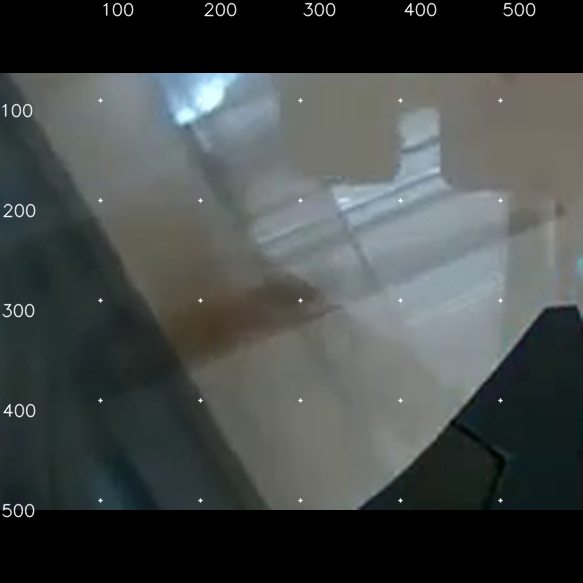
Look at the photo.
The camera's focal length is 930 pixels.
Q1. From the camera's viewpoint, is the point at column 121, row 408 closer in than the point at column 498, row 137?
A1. nope

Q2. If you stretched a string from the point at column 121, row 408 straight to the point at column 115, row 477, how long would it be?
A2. 1.4 cm

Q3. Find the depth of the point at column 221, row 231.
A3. 19.0 cm

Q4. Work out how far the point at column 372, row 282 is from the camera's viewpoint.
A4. 18.6 cm

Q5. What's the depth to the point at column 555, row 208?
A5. 17.1 cm

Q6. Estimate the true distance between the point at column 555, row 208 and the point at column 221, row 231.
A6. 6.5 cm

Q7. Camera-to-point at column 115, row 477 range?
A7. 19.2 cm

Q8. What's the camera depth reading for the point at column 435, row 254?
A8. 18.1 cm

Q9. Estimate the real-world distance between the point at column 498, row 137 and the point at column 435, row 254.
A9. 2.7 cm

